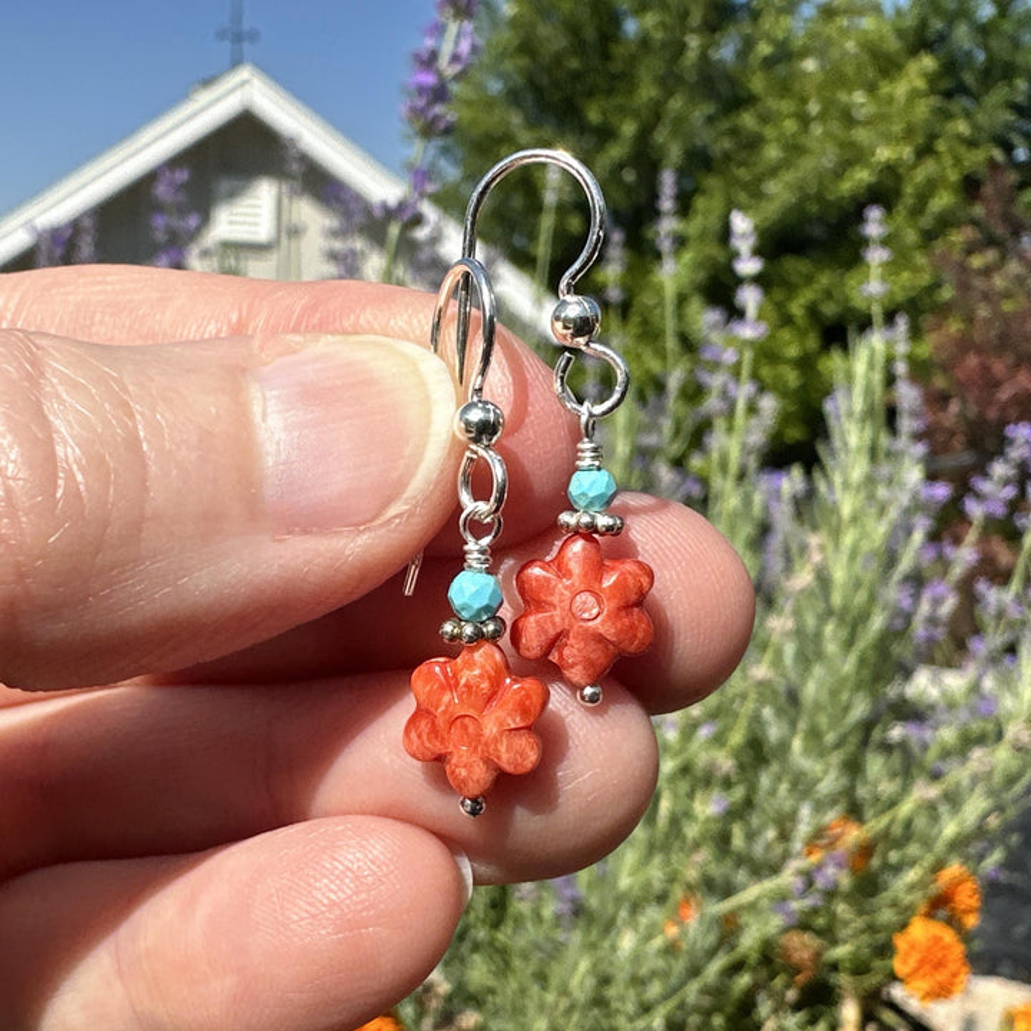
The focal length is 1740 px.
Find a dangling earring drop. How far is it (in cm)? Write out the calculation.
Position in the image: (481, 675)
Opposite edges: (468, 258), (477, 812)
Size in pixels = sqrt((477 - 468)^2 + (812 - 258)^2) = 554 px
Physical size: about 4.0 cm
Distance = focal length * physical size / size in pixels = 1740 * 4.0 / 554 = 12.6 cm
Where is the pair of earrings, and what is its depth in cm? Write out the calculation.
Position in the image: (559, 584)
Opposite edges: (478, 814), (559, 155)
Size in pixels = sqrt((559 - 478)^2 + (814 - 155)^2) = 664 px
Physical size: about 4.9 cm
Distance = focal length * physical size / size in pixels = 1740 * 4.9 / 664 = 12.8 cm
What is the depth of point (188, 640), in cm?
13.1
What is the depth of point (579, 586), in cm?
12.8
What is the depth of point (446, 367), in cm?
13.4
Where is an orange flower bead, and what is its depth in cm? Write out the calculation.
Position in the image: (583, 609)
Opposite edges: (524, 657), (642, 562)
Size in pixels = sqrt((642 - 524)^2 + (657 - 562)^2) = 151 px
Physical size: about 1.1 cm
Distance = focal length * physical size / size in pixels = 1740 * 1.1 / 151 = 12.7 cm
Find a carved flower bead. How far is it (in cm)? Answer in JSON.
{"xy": [474, 718], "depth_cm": 12.5}
